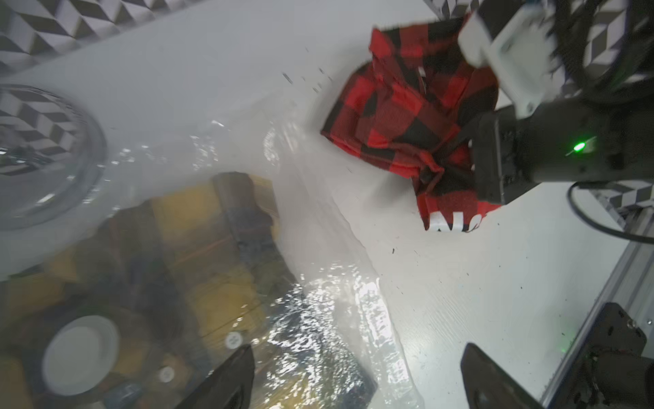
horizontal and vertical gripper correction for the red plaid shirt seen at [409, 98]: Right: 8.1 cm and up: 7.9 cm.
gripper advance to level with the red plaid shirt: 22.7 cm.
